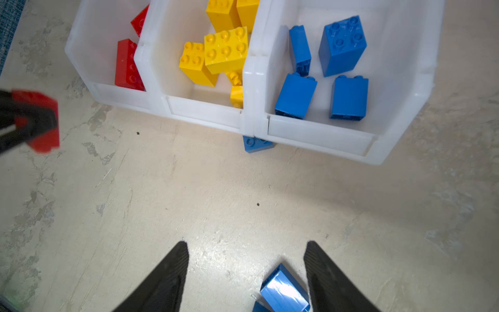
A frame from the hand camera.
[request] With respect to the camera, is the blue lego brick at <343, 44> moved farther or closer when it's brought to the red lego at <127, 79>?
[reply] farther
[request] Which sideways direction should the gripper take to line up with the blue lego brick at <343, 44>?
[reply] right
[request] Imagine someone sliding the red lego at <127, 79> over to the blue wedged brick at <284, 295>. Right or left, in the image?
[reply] right
